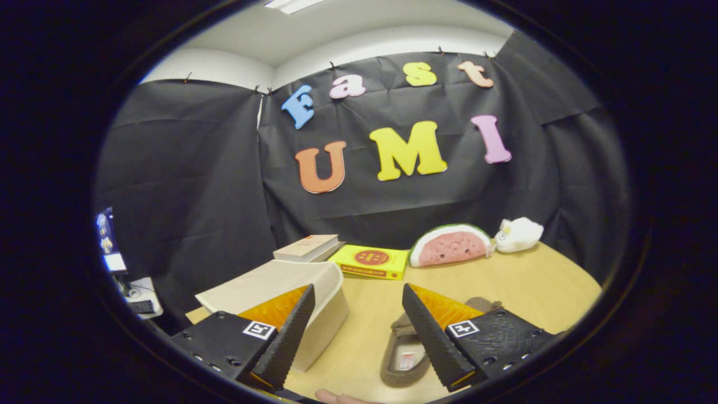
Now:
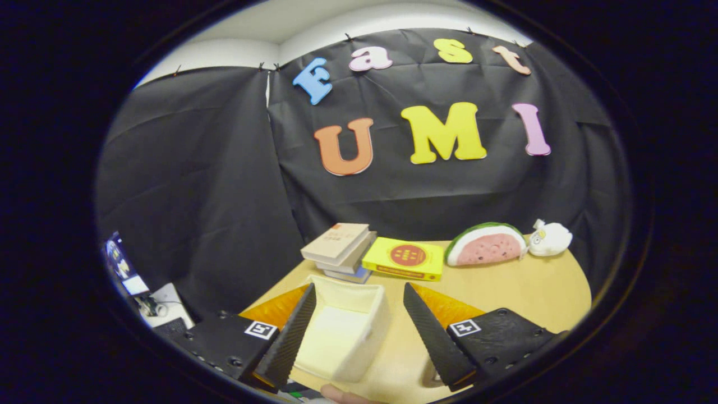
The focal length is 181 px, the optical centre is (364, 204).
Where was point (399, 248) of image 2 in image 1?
[364, 252]
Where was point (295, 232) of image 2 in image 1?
[272, 246]
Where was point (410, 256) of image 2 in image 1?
[373, 258]
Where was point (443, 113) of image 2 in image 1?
[406, 133]
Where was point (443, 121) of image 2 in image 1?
[406, 140]
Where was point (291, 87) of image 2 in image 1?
[280, 112]
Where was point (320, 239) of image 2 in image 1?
[292, 245]
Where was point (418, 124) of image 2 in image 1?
[384, 145]
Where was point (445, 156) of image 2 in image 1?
[408, 172]
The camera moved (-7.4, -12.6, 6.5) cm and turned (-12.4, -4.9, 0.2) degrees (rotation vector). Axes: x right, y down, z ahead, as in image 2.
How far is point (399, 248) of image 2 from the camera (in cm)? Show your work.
In image 1: (364, 252)
Lens distortion: too large to triangulate
Depth by eye ≈ 63.7 cm
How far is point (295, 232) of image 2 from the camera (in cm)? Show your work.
In image 1: (272, 246)
Lens distortion: too large to triangulate
Depth by eye ≈ 110.7 cm
